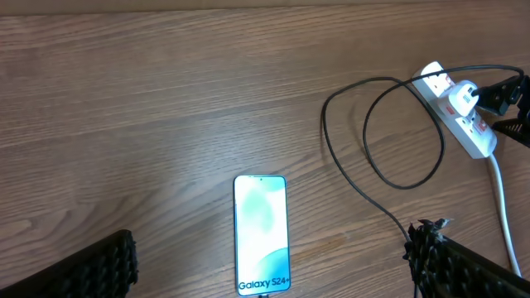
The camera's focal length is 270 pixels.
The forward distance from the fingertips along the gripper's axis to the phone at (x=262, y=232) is 213 mm.
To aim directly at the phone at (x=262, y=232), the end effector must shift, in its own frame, down.
